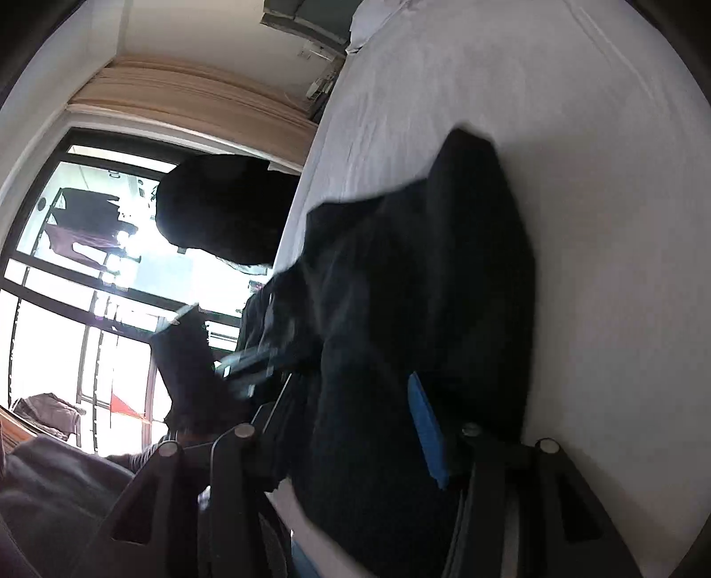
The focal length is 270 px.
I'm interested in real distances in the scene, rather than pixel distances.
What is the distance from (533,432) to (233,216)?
1231 millimetres

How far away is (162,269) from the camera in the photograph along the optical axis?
1966mm

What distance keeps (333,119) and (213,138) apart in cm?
122.0

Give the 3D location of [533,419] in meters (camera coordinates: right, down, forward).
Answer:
(0.075, 0.048, 0.089)

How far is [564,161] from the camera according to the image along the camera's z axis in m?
0.089

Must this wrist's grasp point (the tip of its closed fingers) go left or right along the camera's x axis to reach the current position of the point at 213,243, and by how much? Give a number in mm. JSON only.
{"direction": "left", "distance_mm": 653}

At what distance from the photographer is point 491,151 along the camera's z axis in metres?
0.132

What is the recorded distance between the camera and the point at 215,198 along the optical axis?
102.6 cm

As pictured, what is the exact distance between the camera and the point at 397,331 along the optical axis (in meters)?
0.149

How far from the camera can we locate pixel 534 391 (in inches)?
3.60

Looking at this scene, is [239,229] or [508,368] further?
[239,229]

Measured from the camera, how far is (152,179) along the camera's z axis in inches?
47.50

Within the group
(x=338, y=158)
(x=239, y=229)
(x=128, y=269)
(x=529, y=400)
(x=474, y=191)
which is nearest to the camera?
(x=529, y=400)

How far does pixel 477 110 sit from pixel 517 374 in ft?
0.588

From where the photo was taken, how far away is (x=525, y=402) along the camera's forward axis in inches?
3.80

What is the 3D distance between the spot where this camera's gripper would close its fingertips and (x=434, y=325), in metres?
0.047

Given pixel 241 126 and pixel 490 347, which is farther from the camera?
pixel 241 126

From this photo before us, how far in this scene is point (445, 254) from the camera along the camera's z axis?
13.2cm

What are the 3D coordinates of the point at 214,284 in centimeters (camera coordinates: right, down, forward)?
(-142.1, -21.2, 247.4)

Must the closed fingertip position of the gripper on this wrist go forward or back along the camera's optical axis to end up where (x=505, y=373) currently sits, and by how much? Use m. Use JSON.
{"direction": "back", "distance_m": 0.028}

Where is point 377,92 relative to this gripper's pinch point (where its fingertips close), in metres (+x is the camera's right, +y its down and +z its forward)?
(0.034, -0.382, 0.212)

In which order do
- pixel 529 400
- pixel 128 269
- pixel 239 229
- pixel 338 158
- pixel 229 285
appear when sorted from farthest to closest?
1. pixel 229 285
2. pixel 128 269
3. pixel 239 229
4. pixel 338 158
5. pixel 529 400

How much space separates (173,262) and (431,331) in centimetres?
261.3

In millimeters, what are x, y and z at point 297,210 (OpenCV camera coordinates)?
(-120, -196, 532)

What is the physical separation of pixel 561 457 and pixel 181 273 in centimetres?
270.5

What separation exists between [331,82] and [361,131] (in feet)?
4.712

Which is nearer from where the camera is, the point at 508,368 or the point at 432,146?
the point at 508,368
